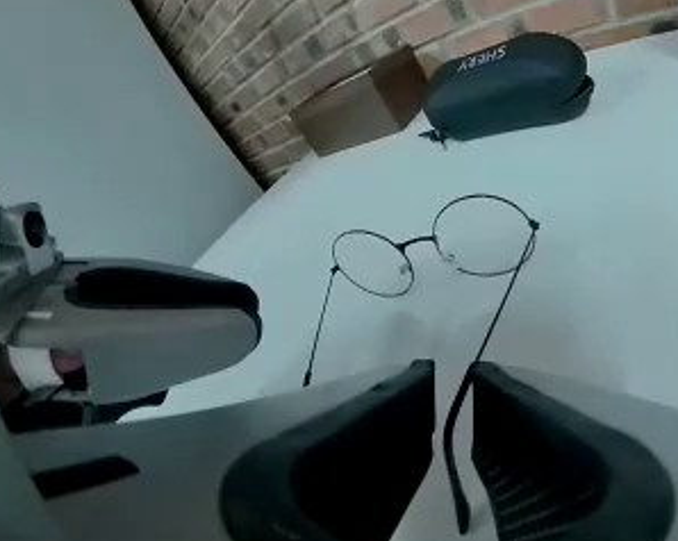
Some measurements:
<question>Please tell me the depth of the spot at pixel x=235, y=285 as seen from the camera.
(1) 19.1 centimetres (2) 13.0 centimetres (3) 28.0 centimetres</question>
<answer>1</answer>
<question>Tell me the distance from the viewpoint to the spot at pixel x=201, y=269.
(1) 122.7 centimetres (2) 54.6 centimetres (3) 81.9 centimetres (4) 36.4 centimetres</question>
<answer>2</answer>
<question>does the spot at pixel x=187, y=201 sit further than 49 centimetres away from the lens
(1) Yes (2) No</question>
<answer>1</answer>
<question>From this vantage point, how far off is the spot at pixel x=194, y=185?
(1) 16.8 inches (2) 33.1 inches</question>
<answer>2</answer>
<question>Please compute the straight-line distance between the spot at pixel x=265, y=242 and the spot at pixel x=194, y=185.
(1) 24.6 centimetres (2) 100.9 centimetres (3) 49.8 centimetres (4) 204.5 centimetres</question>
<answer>3</answer>
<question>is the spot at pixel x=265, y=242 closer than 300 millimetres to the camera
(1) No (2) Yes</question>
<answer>1</answer>
